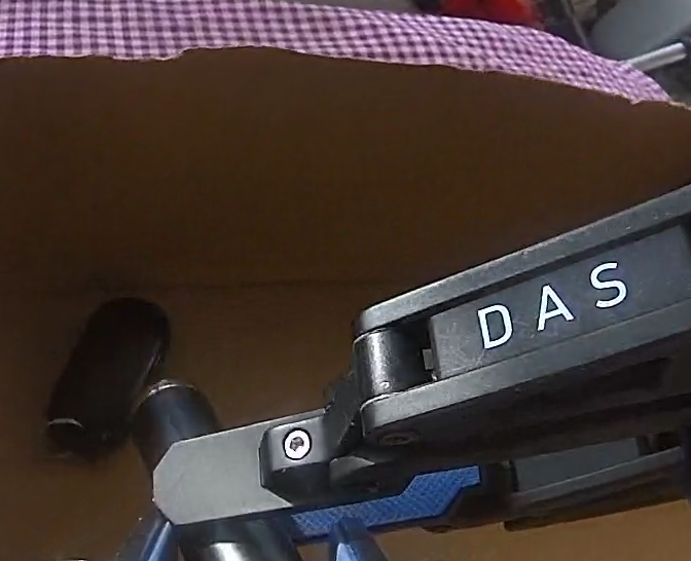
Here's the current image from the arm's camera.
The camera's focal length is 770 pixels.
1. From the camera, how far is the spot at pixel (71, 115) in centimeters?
21.6
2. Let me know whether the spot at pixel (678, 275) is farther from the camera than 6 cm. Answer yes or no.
Yes.
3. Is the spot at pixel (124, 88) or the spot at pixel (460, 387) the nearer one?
spot at pixel (460, 387)
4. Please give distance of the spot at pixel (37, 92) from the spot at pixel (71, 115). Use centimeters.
1.4
